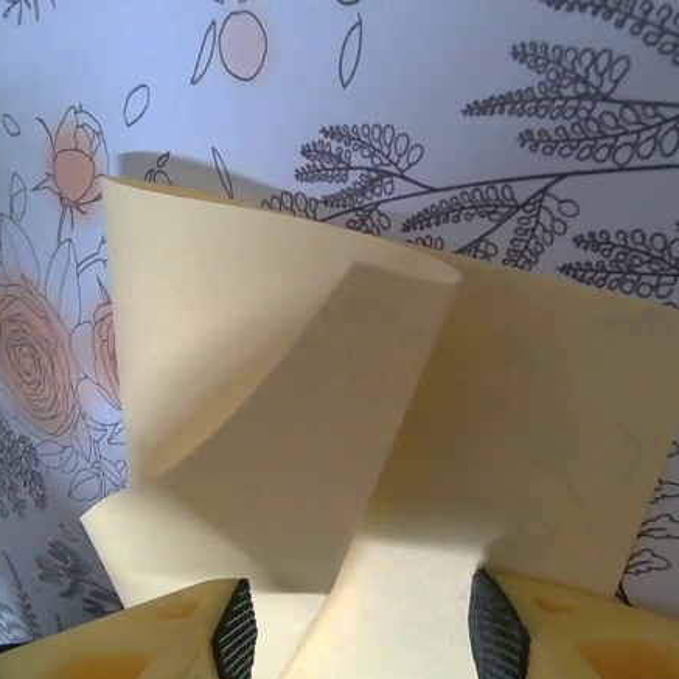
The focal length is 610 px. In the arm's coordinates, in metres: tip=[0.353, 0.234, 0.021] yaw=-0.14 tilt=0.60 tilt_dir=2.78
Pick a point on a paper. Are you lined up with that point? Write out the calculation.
Paper: pixel (327, 390)
Spot straight below the gripper: (398, 571)
Offset right in the picture ~ -0.011 m
Offset up in the picture ~ 0.032 m
Picture right, in the arm's axes = (cos(yaw), sin(yaw)) = (cos(-0.14), sin(-0.14)) = (0.990, -0.140)
Picture up, in the arm's axes = (-sin(yaw), cos(yaw)) = (0.140, 0.990)
Move = offset right * picture right + offset up * picture up = -0.011 * (0.990, -0.140) + 0.032 * (0.140, 0.990) = (-0.006, 0.033) m
Goal = tip + move = (0.353, 0.234) + (-0.006, 0.033) = (0.347, 0.267) m
Length of the move = sqrt((-0.006)**2 + 0.033**2) = 0.034 m
Lined up (within 0.02 m)? 0.034 >= 0.02, so no
